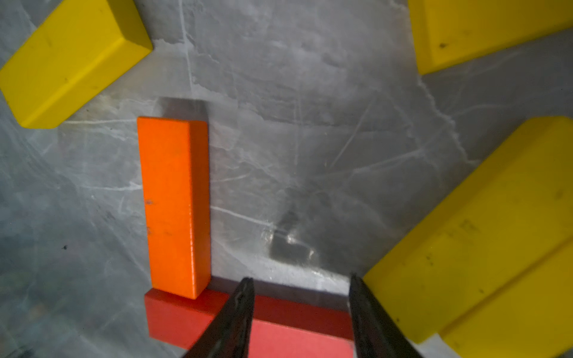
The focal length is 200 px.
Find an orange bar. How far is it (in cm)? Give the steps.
Location: (174, 142)
Edges: (172, 119), (177, 295)
Size in pixels = √((177 − 172)² + (295 − 119)²) = 176 px
Physical size ≈ 8.8 cm
Depth = focal length × physical size / size in pixels = 200 × 8.8 / 176 = 10.0 cm
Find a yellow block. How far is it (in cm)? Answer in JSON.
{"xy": [90, 41], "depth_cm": 9.2}
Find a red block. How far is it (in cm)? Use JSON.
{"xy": [295, 330], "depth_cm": 10.0}
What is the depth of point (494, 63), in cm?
7.3
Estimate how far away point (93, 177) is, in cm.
12.9
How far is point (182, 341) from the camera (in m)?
0.12
